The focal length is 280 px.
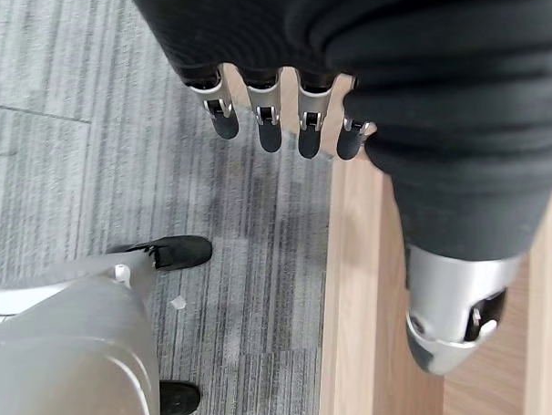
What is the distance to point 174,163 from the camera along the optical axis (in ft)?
1.904

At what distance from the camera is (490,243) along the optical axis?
0.053m

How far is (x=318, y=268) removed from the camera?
2.214 feet

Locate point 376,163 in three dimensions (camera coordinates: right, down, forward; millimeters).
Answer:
(24, -10, 68)

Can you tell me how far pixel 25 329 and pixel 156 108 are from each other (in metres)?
0.518

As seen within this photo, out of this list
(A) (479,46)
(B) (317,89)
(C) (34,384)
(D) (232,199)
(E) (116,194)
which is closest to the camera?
(A) (479,46)

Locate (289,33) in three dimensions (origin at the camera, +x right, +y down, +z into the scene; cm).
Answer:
(0.3, -3.7, 6.3)

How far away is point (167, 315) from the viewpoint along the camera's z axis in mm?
553

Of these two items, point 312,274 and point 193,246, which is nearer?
point 193,246

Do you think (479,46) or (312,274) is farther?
(312,274)

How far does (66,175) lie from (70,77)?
0.573 ft

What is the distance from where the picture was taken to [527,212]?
50mm

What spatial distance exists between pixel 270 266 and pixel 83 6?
0.608 m

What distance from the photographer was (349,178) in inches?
25.51

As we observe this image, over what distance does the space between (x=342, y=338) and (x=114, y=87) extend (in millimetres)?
685

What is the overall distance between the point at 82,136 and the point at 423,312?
24.40 inches

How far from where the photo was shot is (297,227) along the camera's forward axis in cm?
66.2

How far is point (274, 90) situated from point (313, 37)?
89mm

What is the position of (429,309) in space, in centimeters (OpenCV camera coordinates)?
(3.9, 2.6, 6.9)

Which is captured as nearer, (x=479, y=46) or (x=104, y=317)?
(x=479, y=46)

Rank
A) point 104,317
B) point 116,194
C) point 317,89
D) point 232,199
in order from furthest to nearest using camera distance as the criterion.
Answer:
1. point 232,199
2. point 116,194
3. point 104,317
4. point 317,89

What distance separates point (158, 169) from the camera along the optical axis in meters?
0.570

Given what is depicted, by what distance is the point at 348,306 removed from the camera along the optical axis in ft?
2.046
